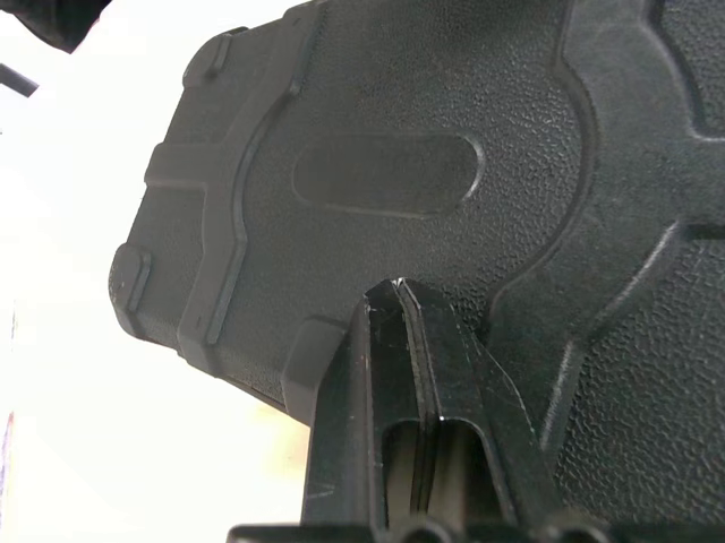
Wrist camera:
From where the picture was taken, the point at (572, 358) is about 8.2cm away.
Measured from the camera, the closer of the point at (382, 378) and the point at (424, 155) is the point at (382, 378).
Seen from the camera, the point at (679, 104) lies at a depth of 8.3cm.
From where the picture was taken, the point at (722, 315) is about 7.4cm away.
